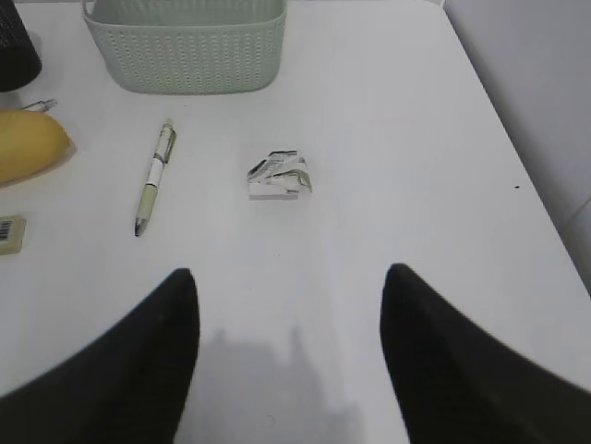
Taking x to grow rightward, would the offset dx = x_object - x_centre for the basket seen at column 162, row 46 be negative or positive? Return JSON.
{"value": "negative"}
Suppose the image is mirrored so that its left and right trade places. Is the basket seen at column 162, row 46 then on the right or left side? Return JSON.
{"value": "right"}
